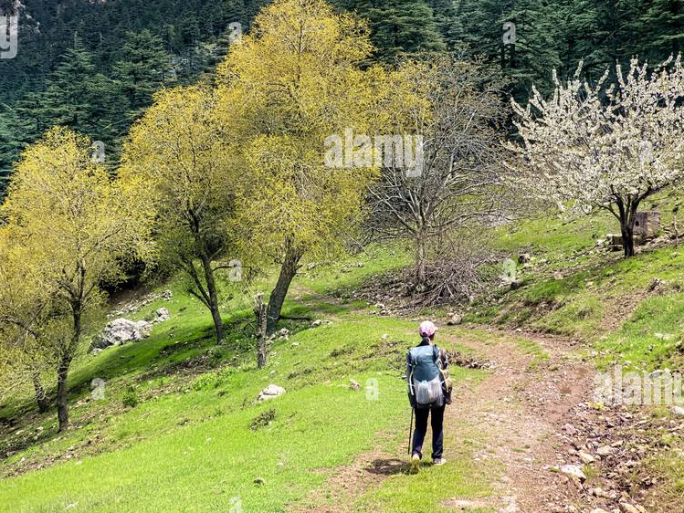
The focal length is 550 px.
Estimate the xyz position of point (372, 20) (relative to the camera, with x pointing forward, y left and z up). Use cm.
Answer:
(5410, -315, 2440)

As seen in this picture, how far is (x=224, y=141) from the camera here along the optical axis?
3238 cm

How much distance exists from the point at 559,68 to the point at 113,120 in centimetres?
5559

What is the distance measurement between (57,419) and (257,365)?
11.8 meters

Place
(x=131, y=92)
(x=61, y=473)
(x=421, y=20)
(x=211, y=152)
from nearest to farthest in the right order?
1. (x=61, y=473)
2. (x=211, y=152)
3. (x=421, y=20)
4. (x=131, y=92)

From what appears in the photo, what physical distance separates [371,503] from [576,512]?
124 inches

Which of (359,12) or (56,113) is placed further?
(56,113)

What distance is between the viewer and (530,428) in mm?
12672

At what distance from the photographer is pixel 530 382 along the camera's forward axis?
16214 millimetres

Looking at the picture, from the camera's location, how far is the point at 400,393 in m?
16.8

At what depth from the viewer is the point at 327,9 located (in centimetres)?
3451

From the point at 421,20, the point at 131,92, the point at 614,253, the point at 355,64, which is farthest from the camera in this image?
the point at 131,92

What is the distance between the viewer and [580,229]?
33352mm

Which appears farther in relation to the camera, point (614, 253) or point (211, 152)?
point (211, 152)

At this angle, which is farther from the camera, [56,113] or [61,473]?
[56,113]

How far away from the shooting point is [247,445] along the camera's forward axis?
47.6ft

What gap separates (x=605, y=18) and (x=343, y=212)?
3975 centimetres

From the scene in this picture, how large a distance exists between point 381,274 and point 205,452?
25791 millimetres

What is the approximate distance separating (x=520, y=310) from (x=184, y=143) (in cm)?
2004

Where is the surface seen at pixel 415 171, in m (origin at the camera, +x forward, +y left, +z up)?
(33.08, -4.59, 5.32)

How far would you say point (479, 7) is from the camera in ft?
197

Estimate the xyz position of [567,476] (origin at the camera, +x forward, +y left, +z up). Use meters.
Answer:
(9.94, -4.00, -3.83)

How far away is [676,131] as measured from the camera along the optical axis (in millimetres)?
22107
